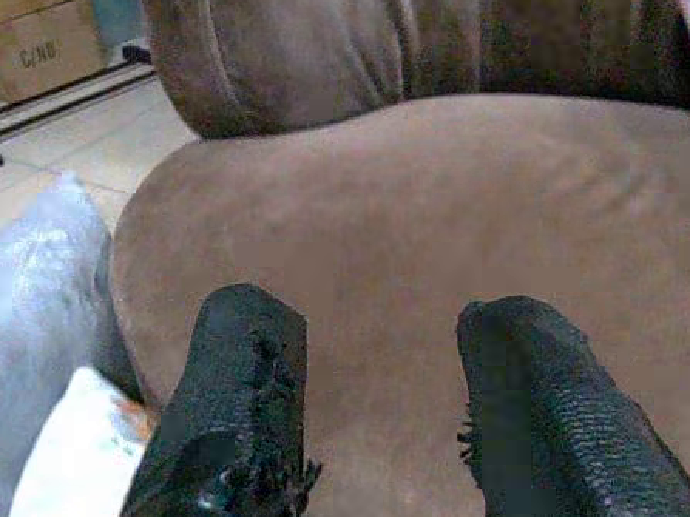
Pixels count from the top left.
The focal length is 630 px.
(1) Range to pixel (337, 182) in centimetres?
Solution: approx. 45.1 centimetres
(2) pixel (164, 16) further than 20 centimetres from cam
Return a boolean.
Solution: true
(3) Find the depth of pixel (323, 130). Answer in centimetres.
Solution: approx. 56.9 centimetres
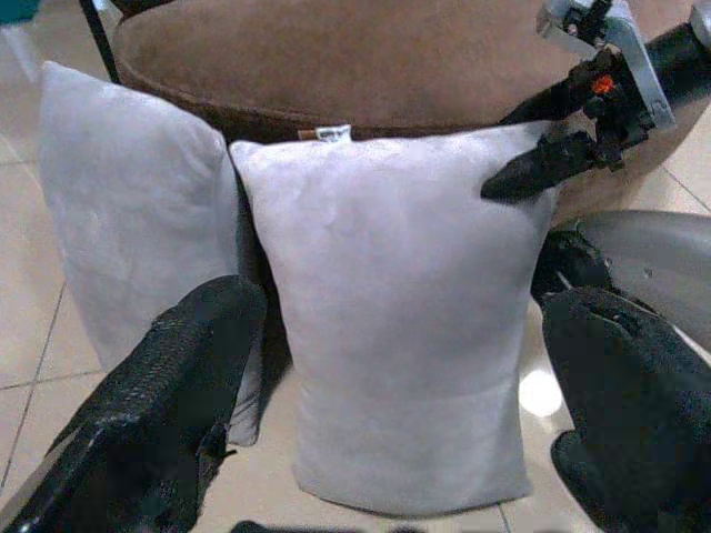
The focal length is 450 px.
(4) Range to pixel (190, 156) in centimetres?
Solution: approx. 34.7 centimetres
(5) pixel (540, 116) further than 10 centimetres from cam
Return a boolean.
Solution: true
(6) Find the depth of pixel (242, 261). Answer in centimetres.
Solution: approx. 42.0 centimetres
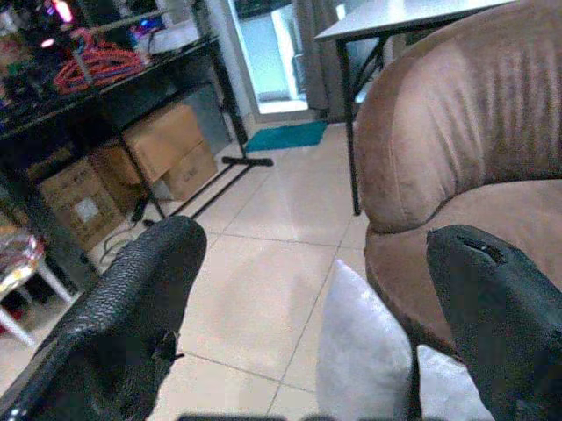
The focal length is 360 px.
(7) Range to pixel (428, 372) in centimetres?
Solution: approx. 58.9 centimetres
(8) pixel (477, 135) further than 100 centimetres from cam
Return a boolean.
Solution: false
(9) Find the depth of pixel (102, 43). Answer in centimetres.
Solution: approx. 135.3 centimetres
